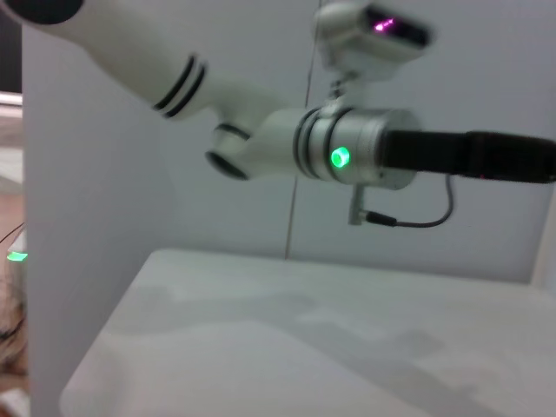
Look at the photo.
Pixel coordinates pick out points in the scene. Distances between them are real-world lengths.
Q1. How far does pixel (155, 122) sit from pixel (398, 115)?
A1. It's about 41.3cm.

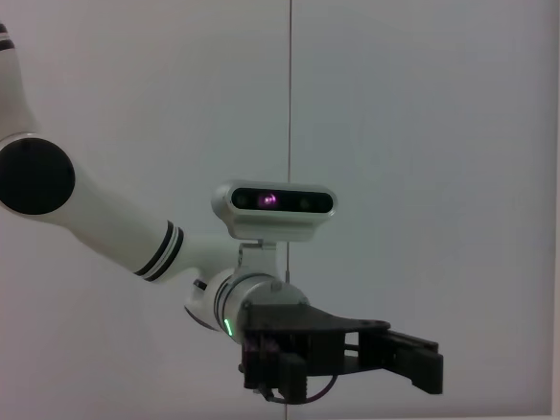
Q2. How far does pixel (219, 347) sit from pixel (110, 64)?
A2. It's about 38.8cm.

